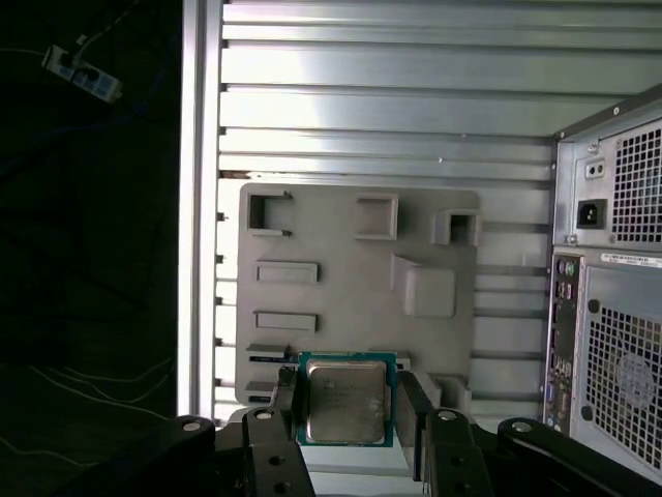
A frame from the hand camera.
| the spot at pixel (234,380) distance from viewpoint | 38.9 centimeters. |
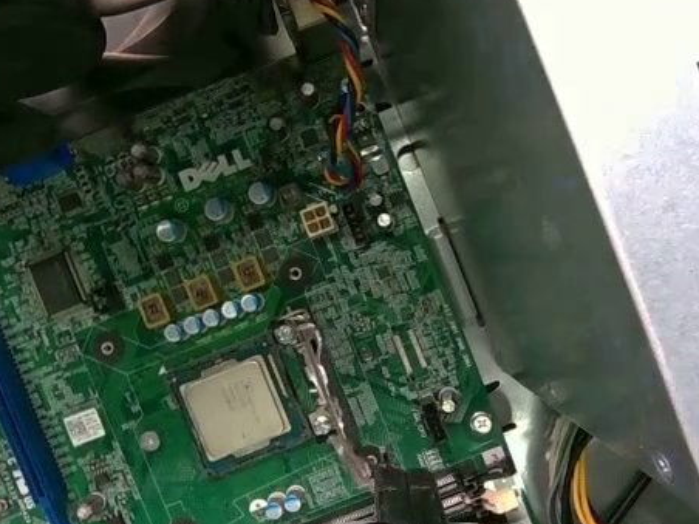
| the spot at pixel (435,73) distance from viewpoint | 15.1 centimeters. |
